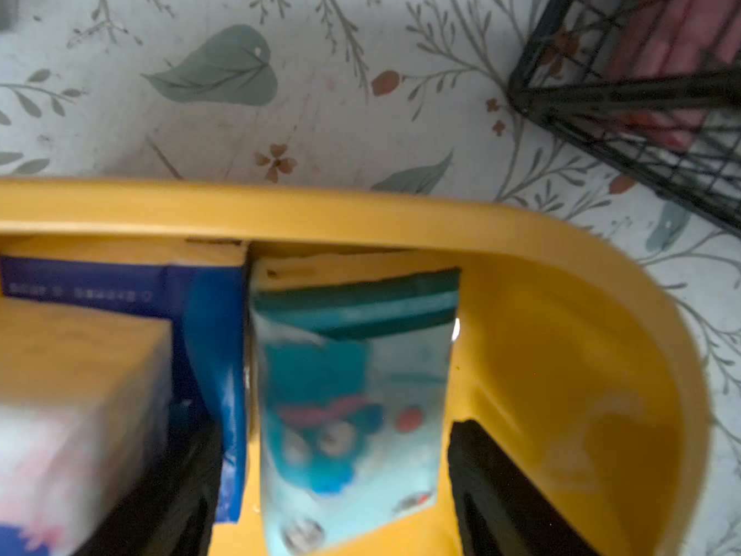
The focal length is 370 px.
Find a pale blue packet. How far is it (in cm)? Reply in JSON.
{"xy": [354, 317], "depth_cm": 8.2}
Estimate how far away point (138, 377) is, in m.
0.07
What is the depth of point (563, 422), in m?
0.09
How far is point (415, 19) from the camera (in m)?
0.11
